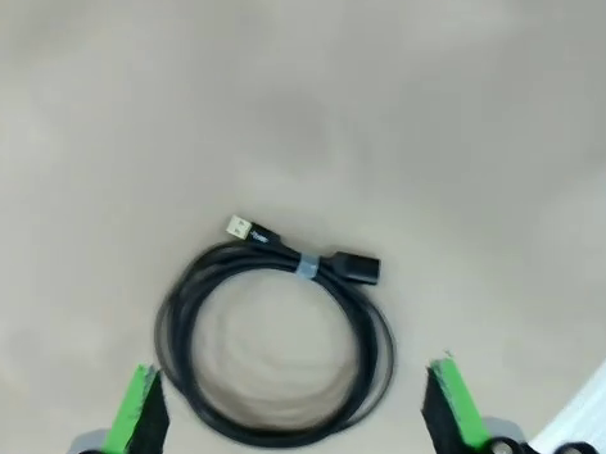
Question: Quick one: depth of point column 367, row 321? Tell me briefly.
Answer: In this image, the depth of point column 367, row 321 is roughly 29.6 cm.

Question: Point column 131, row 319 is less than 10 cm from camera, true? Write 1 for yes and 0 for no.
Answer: 0

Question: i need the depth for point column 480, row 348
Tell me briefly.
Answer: In camera coordinates, point column 480, row 348 has a depth of 31.7 cm.

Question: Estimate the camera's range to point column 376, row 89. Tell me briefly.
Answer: The z-distance from the camera to point column 376, row 89 is 28.8 cm.

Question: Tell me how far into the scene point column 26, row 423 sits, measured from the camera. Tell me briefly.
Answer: The range from the camera to point column 26, row 423 is 31.5 cm.

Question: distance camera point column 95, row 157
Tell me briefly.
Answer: The range from the camera to point column 95, row 157 is 28.7 cm.

